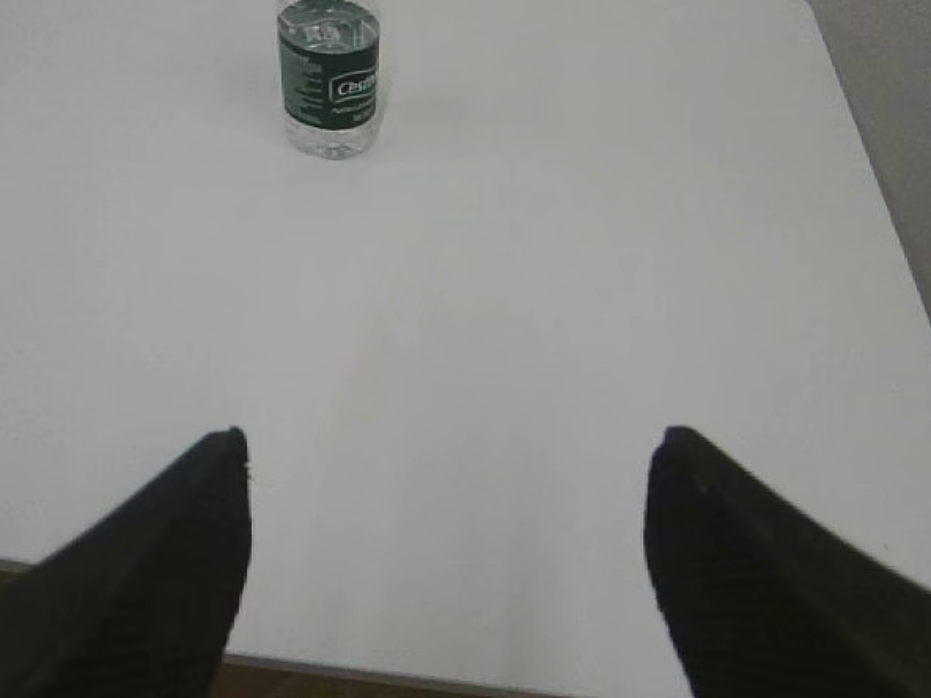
How far apart are the fingertips and the dark green label? Measure in metres. 0.366
